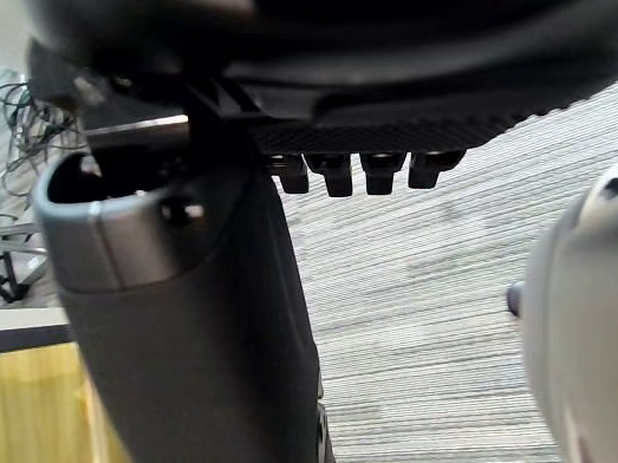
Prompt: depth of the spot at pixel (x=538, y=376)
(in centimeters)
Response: Looks like 9.6 centimeters.

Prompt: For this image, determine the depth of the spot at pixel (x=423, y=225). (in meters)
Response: It's roughly 0.569 meters from the lens.

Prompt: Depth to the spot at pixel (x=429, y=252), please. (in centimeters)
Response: It's roughly 55.9 centimeters from the lens.

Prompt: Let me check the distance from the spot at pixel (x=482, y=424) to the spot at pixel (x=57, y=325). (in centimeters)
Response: I'd say 58.6 centimeters.

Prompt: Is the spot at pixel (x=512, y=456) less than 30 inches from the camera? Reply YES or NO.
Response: YES.

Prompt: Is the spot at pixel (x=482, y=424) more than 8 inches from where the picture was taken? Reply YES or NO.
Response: YES.

